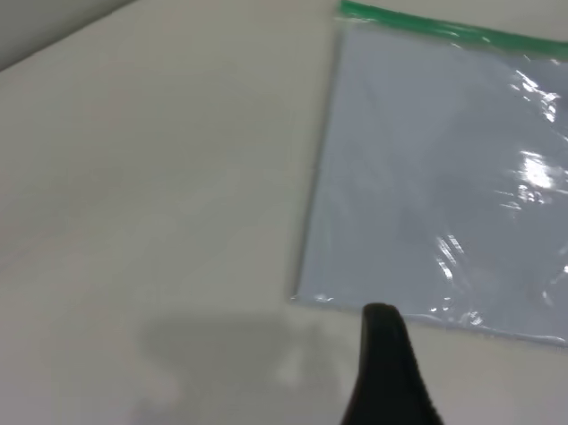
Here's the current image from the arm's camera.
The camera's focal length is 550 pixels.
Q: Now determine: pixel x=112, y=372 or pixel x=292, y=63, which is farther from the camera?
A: pixel x=292, y=63
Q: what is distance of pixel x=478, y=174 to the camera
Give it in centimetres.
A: 41.5
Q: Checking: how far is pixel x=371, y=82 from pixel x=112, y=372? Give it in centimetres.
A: 28.2
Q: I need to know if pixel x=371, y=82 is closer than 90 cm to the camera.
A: Yes.
